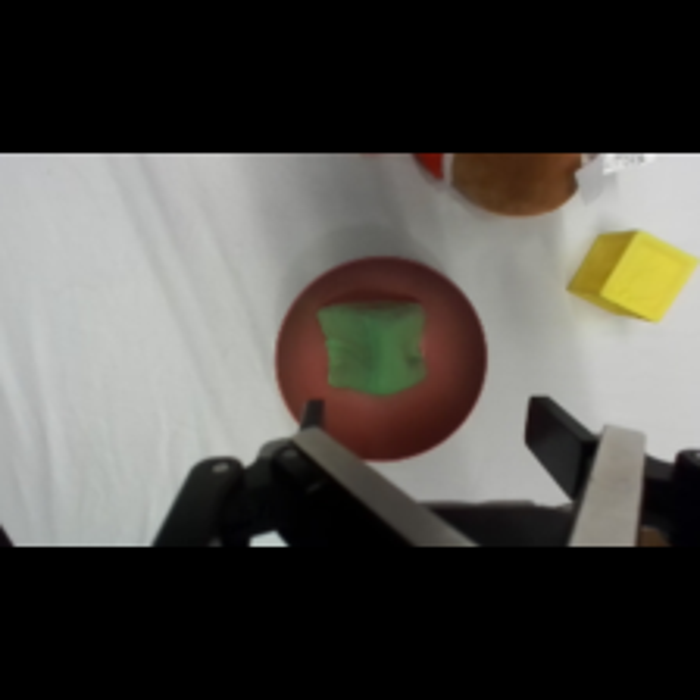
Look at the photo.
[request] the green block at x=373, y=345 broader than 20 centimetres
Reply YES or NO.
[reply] NO
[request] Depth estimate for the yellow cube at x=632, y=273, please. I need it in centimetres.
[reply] Approximately 29.5 centimetres
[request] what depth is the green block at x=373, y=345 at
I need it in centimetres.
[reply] Approximately 33.7 centimetres
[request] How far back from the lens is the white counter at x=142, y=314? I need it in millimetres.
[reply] Approximately 364 millimetres
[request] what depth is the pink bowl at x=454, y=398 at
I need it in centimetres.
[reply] Approximately 34.0 centimetres
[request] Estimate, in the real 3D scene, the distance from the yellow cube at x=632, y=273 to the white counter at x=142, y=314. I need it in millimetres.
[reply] Approximately 427 millimetres
